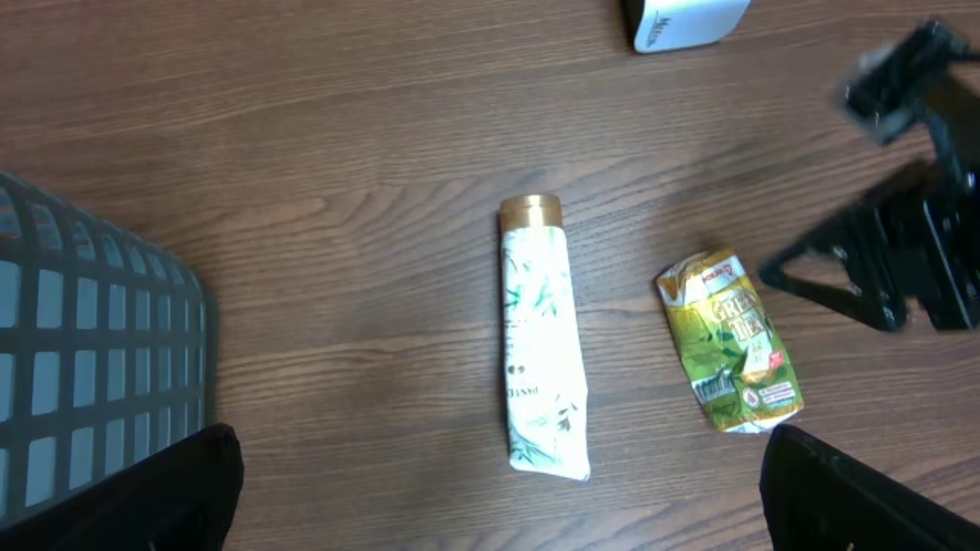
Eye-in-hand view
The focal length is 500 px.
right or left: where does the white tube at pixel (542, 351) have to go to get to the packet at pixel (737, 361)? Right
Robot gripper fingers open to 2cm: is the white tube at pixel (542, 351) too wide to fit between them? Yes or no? Yes
